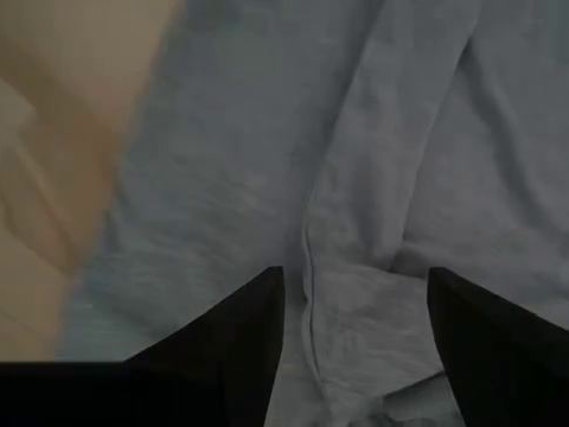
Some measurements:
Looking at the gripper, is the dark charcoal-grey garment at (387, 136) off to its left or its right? right
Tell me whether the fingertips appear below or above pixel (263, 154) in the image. below
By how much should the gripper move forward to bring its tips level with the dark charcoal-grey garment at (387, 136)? ~71 millimeters
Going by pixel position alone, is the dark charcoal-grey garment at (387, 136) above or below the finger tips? above
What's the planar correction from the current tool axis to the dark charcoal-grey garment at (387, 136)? 17 millimeters right, 29 millimeters up
